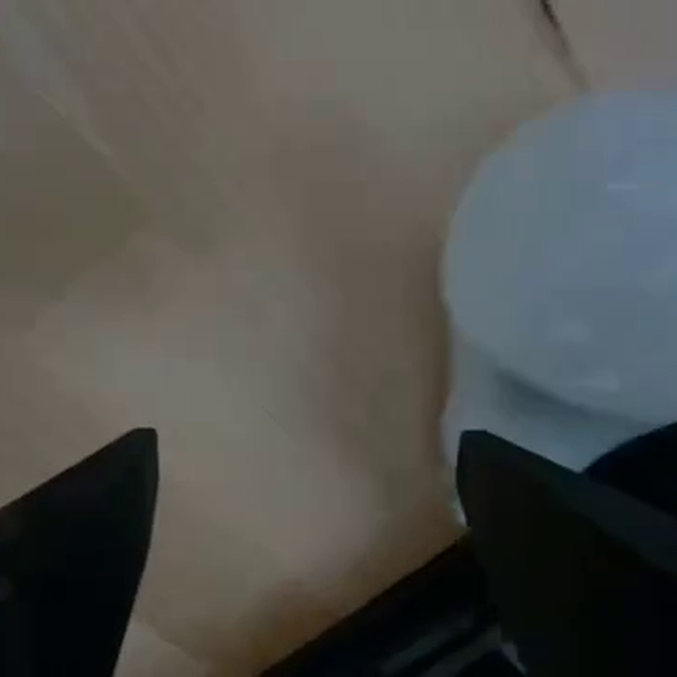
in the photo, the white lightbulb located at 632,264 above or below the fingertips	above
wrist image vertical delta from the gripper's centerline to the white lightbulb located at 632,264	up by 2.6 cm
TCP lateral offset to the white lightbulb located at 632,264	right by 7.1 cm
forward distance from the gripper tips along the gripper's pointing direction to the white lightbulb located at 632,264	3.2 cm
